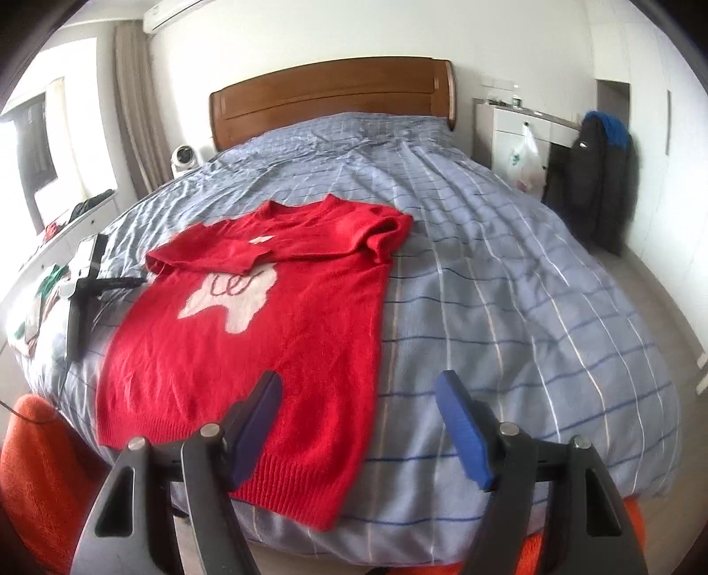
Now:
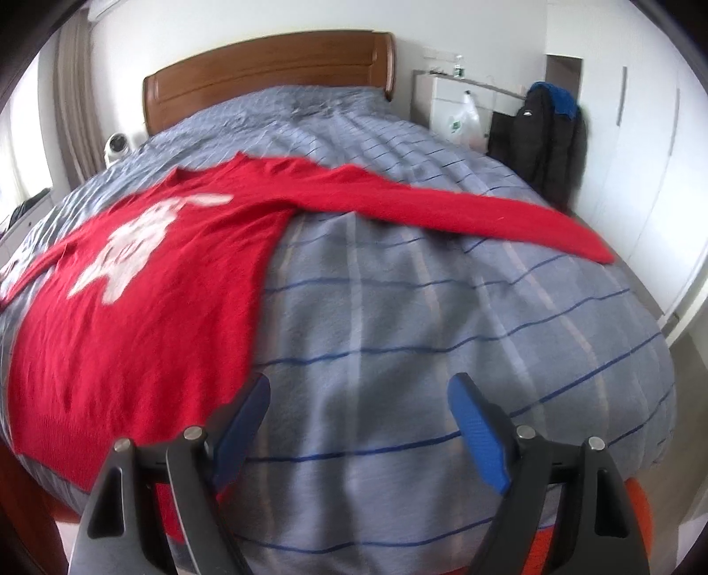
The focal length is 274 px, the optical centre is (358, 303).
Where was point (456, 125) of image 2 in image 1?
[517, 157]
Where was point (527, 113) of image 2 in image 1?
[582, 144]
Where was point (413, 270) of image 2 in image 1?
[487, 329]
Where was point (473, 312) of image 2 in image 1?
[525, 364]
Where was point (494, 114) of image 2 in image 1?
[552, 145]
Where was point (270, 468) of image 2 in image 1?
[382, 465]
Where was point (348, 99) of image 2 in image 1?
[414, 129]
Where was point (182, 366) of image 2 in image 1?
[321, 394]
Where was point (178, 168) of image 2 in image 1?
[270, 202]
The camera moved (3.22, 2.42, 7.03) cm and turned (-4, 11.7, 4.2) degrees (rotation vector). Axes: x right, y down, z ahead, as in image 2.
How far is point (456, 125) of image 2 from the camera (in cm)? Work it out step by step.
Same point in image 1: (517, 157)
Lens distortion: too large to triangulate
Estimated depth ~ 126.3 cm
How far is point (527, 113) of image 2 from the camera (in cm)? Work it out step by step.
Same point in image 1: (582, 144)
Lens distortion: too large to triangulate
Estimated depth ~ 108.4 cm
